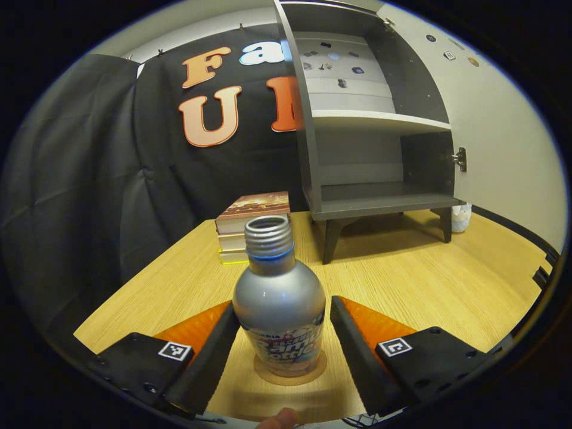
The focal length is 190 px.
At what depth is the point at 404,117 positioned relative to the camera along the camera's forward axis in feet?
0.929

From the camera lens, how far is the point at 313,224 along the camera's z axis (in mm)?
647

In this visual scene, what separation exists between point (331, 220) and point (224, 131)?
693 mm

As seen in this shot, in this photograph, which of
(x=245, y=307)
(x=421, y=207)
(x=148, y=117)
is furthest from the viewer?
(x=148, y=117)

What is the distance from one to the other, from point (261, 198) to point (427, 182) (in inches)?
20.60

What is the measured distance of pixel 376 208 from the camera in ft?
1.097

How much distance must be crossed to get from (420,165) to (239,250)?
1.971ft

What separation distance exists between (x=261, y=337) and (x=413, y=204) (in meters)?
0.377

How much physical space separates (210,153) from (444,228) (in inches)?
37.03

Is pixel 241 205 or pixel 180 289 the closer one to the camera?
pixel 180 289

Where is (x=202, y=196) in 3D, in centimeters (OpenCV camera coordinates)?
(-40.3, -10.1, 85.2)

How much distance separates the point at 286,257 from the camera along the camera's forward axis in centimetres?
11.3

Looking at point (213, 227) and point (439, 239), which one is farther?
point (213, 227)

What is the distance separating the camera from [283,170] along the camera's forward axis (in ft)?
2.623

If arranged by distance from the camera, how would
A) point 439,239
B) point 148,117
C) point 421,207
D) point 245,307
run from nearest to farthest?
point 245,307, point 421,207, point 439,239, point 148,117

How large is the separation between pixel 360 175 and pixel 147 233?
3.263ft

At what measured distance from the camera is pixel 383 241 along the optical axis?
0.468 m

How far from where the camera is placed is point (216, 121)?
0.743 m

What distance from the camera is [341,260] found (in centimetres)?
41.8

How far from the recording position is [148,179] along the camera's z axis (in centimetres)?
77.8

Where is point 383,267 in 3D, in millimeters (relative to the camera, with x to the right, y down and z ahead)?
(210, 129, 357)

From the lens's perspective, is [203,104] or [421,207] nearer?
[421,207]

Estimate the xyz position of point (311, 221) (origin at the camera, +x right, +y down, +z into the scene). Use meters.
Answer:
(0.093, 0.028, 0.680)
